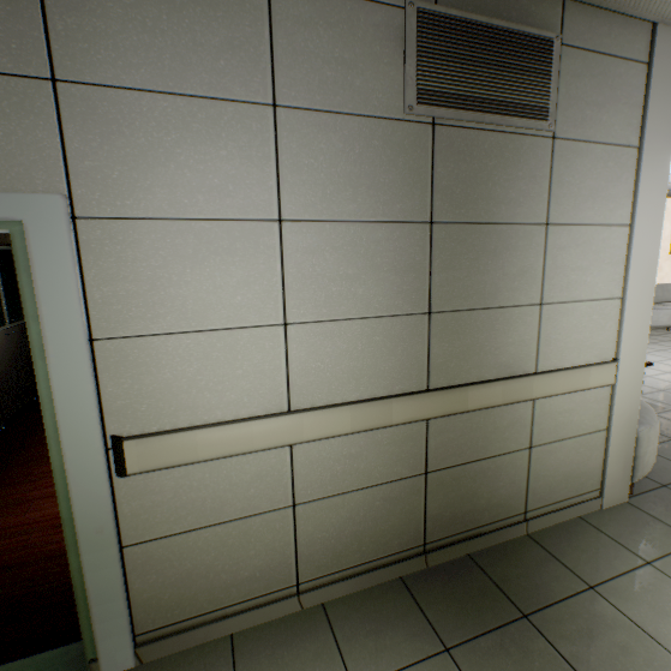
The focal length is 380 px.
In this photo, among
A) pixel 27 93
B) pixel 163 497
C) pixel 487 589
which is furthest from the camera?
pixel 487 589

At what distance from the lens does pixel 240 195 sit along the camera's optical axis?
171cm

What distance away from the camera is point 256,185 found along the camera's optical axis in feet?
5.65

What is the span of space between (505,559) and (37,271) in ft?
9.73

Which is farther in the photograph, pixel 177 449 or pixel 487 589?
pixel 487 589

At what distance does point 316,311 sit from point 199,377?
0.63 metres

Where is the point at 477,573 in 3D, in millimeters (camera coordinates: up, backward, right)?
(-1470, -2368, 879)

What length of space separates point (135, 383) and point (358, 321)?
108 cm

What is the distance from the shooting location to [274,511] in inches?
80.1

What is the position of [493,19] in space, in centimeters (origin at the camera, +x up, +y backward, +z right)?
(161, -193, 81)

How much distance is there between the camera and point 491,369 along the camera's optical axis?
2350 mm

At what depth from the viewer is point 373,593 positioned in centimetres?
226

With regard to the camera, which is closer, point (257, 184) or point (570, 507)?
point (257, 184)

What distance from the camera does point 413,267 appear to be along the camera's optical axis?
2.05 metres

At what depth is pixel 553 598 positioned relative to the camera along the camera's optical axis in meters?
2.17

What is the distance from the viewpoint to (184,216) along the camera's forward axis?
1652 mm

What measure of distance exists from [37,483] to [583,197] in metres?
4.92

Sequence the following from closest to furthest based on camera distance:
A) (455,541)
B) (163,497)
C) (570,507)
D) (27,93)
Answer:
1. (27,93)
2. (163,497)
3. (455,541)
4. (570,507)

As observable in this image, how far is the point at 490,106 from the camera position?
2.00m

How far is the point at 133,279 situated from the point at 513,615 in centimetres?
257

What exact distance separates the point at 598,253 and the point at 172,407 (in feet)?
8.90

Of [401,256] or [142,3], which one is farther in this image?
[401,256]

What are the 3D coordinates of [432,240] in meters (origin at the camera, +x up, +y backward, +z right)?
(0.51, -2.06, 0.53)
